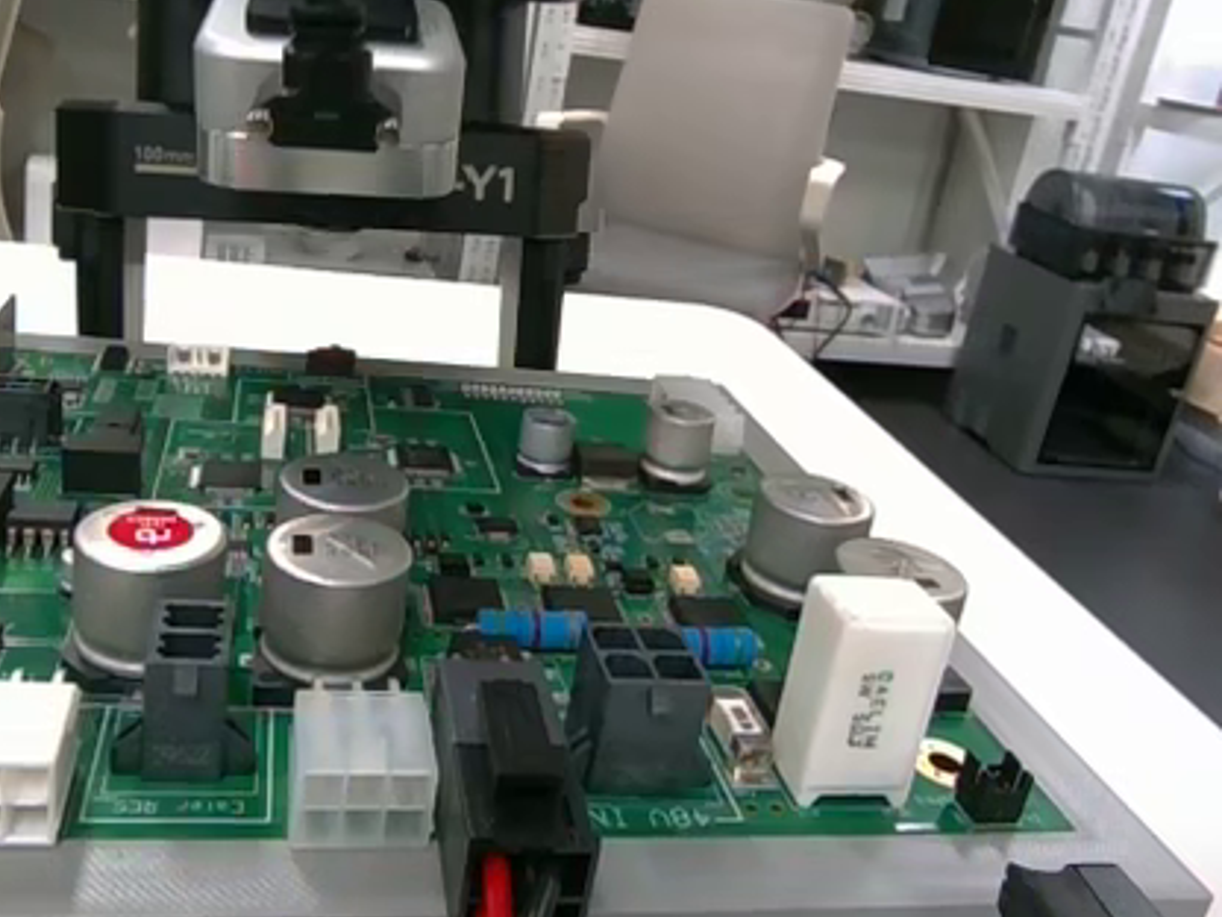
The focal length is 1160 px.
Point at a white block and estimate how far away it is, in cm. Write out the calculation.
Position in the image: (865, 686)
Edges: (834, 800), (890, 577)
Size in pixels = √((890 − 834)² + (800 − 577)²) = 230 px
Physical size ≈ 2.6 cm
Distance = focal length × physical size / size in pixels = 1160 × 2.6 / 230 = 13.1 cm
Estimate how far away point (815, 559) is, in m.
0.171
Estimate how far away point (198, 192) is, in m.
0.239
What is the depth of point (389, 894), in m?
0.110
